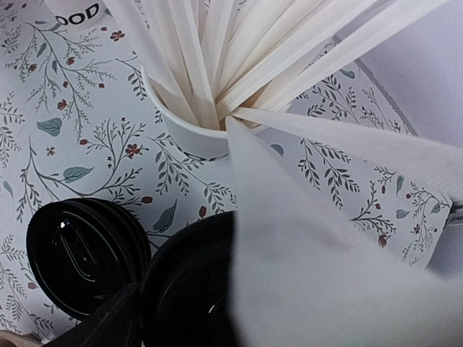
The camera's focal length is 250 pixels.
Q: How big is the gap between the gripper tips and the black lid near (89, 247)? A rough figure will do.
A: around 0.11 metres
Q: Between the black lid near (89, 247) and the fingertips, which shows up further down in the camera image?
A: the fingertips
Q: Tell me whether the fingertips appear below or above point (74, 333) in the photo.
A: above
